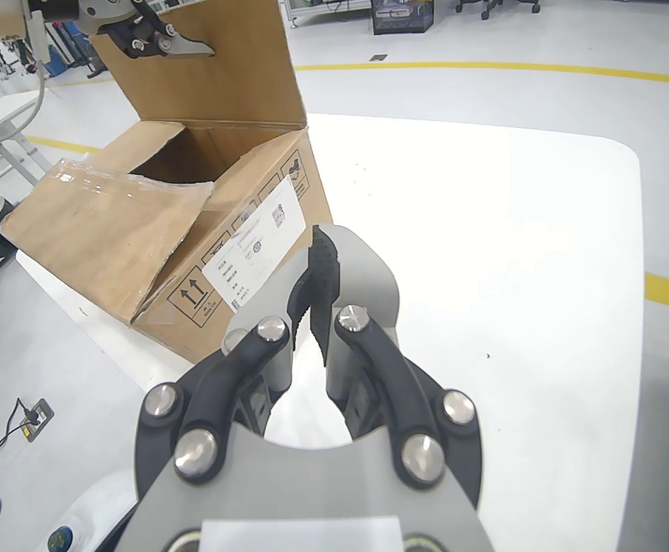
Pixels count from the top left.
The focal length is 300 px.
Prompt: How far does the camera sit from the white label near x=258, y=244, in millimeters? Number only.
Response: 282

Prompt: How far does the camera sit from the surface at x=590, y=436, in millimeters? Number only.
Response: 249

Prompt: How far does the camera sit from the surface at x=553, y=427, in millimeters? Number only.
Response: 258

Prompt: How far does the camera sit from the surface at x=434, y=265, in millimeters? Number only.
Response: 364

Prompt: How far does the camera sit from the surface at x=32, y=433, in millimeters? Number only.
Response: 979

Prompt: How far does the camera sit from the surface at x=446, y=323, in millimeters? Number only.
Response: 323

